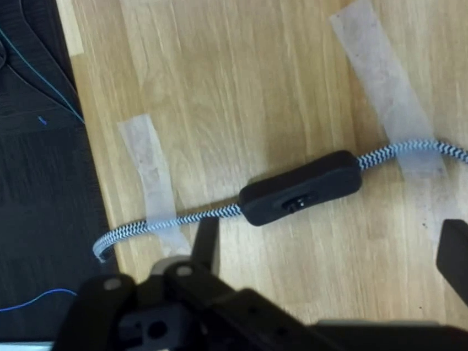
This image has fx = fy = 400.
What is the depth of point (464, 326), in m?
0.207
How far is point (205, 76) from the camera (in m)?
0.198
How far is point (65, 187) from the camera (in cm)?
104.8
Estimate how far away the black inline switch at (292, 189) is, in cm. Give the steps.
Real size ~ 5.6 cm
Opposite edges: (241, 208), (359, 167)
Size in pixels = sqrt((359 - 241)**2 + (208 - 167)**2) = 125 px
Depth = focal length * real size / size in pixels = 400 * 5.6 / 125 = 17.9 cm
